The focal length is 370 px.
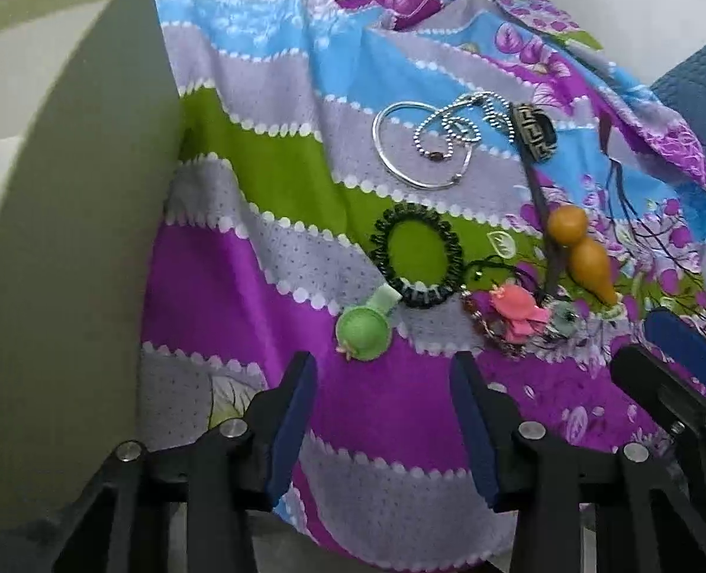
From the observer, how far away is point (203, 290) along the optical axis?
0.15 meters

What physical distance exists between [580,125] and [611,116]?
0.277 ft

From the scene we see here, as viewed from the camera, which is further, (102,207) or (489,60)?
(489,60)

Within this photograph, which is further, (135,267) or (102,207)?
(135,267)

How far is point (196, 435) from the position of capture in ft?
0.47

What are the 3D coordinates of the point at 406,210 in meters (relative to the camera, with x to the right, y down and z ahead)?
(0.028, -0.040, 0.185)

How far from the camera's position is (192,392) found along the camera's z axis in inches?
5.78

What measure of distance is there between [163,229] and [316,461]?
12.7 cm

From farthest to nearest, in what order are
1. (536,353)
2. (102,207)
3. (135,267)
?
(536,353) → (135,267) → (102,207)

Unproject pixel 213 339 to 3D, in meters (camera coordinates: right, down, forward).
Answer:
(-0.062, 0.024, 0.151)

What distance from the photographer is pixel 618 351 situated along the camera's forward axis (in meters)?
0.11

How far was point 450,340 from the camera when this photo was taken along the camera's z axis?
178 millimetres

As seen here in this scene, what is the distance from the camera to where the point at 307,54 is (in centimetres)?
18.3

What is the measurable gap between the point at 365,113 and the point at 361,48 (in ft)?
0.17

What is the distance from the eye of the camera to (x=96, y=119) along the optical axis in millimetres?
79

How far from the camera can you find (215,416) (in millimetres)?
146

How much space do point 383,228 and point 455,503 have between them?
5.68 inches

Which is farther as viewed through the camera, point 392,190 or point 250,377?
point 392,190

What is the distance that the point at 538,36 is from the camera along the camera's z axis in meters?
0.30

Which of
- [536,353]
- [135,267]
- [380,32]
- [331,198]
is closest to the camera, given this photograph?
[135,267]

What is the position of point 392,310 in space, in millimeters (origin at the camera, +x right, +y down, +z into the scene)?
(17, 11, 161)

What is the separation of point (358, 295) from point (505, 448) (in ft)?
0.34

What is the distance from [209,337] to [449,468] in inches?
5.00
